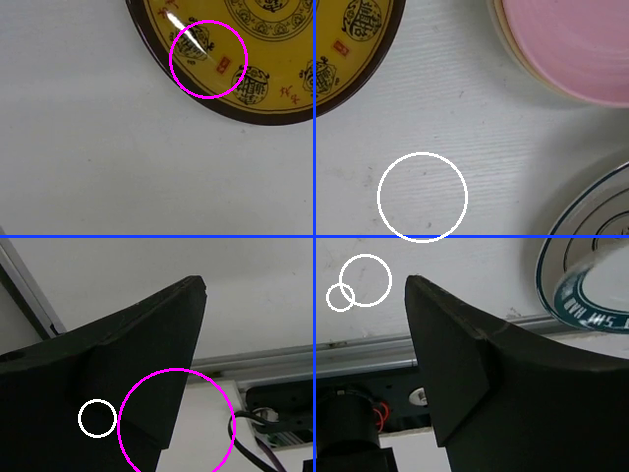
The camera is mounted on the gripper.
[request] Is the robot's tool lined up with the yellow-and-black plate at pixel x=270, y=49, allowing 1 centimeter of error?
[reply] no
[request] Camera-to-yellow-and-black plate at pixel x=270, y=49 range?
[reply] 23 centimeters
